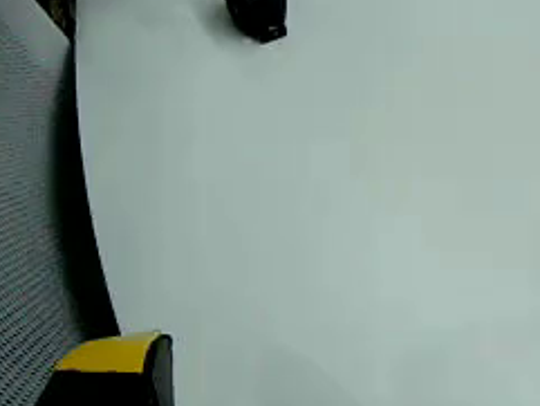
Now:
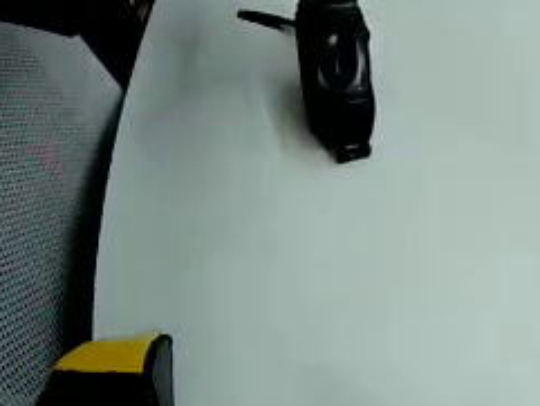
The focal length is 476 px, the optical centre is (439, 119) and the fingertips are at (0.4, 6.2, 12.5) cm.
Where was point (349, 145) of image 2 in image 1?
[270, 27]
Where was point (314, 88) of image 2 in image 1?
out of view
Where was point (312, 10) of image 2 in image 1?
out of view
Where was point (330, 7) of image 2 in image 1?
out of view
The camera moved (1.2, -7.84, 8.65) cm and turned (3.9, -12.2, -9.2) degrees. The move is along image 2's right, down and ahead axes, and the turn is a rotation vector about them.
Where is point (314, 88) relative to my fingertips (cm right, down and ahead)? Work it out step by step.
In image 1: out of view, so can't triangulate
Depth ≈ 30.0 cm
Right of the camera = (x − centre x) × depth / focal length = (314 − 439) × 30.0 / 476 = -7.9 cm
Down from the camera = (y − centre y) × depth / focal length = (88 − 119) × 30.0 / 476 = -2.0 cm
From the fingertips = (right, down, depth) − fingertips = (-7.9, -2.0, 30.0) − (0.4, 6.2, 12.5) = (-8.3, -8.2, 17.5) cm
Between the fingers? no
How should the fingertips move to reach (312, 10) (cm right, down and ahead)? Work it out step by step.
In image 1: out of view, so can't triangulate
Depth ≈ 29.9 cm
Right of the camera ≈ -8.3 cm
Down from the camera ≈ -7.2 cm
From the fingertips = (right, down, depth) − fingertips = (-8.3, -7.2, 29.9) − (0.4, 6.2, 12.5) = (-8.7, -13.4, 17.4) cm
Between the fingers? no
